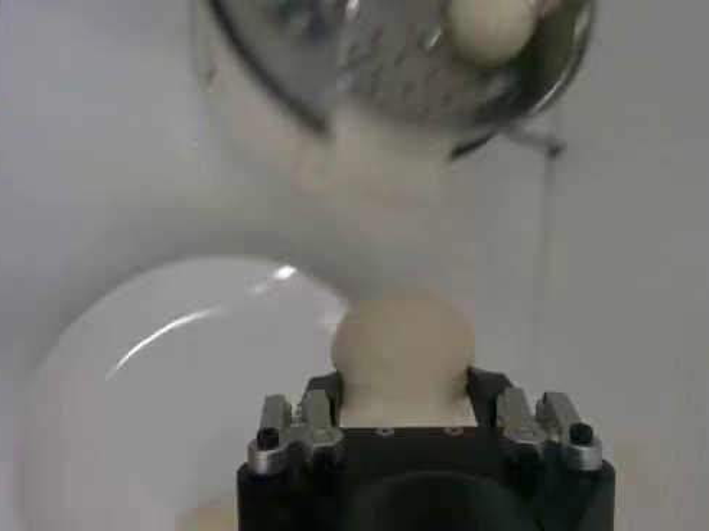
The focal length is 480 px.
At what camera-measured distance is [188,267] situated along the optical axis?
0.411 metres

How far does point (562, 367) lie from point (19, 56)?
1.998 ft

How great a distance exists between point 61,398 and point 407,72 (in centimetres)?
37.1

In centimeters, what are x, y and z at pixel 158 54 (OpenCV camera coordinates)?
(-17.8, -19.3, 44.7)

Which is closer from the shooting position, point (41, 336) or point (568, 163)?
point (41, 336)

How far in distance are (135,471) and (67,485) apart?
47 mm

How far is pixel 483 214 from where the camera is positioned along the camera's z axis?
57.0cm

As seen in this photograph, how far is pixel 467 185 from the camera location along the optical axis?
566 millimetres

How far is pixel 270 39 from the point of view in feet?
1.070

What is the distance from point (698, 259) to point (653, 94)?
219 mm

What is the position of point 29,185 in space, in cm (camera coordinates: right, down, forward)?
(-26.1, -6.4, 40.0)

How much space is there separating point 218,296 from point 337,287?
0.390 ft

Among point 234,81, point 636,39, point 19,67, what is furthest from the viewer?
point 636,39

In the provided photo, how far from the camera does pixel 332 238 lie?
1.625 feet

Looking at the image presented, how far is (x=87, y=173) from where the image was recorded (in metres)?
0.416

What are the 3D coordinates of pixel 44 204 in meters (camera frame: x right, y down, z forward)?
(-0.251, -0.050, 0.402)

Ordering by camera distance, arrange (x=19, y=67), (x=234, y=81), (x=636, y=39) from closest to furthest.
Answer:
(x=234, y=81) < (x=19, y=67) < (x=636, y=39)

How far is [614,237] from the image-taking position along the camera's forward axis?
1.853ft

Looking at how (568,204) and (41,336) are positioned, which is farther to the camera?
(568,204)

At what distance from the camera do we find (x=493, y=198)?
578 millimetres

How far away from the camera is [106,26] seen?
434 mm

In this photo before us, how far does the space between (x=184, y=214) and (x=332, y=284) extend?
155 mm

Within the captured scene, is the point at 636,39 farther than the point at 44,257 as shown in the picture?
Yes
